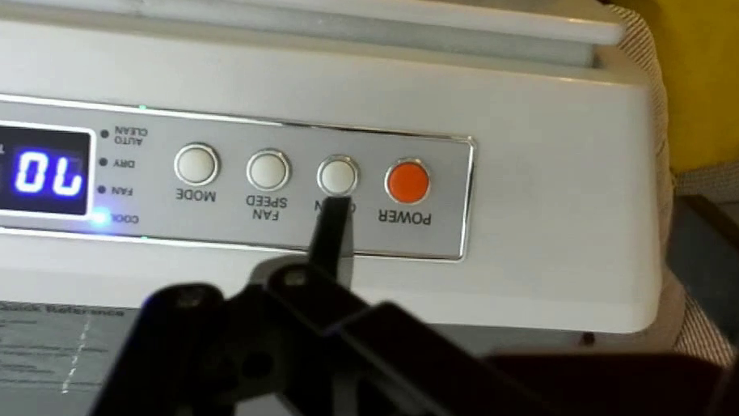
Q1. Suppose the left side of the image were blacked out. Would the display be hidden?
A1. yes

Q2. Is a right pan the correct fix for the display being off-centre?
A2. no

